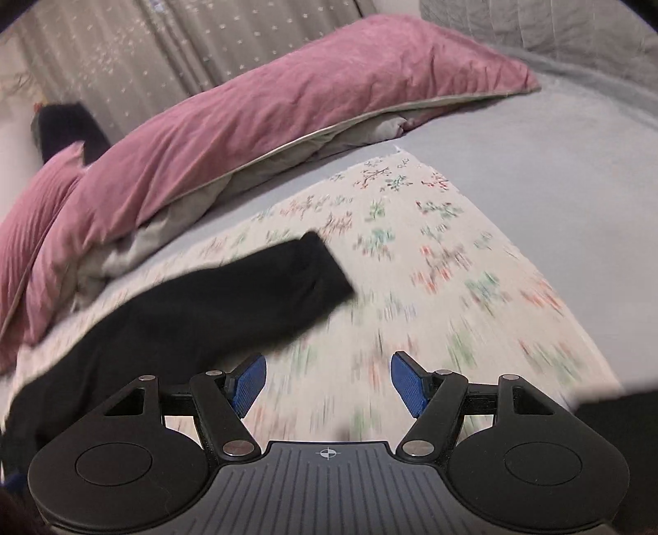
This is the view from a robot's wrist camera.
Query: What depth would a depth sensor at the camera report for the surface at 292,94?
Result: The surface at 292,94 has a depth from the camera of 44.0 centimetres.
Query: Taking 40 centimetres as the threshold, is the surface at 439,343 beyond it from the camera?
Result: No
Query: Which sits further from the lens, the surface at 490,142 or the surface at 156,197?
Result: Between the surface at 156,197 and the surface at 490,142, the object deeper in the scene is the surface at 156,197.
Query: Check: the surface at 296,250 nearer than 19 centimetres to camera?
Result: No
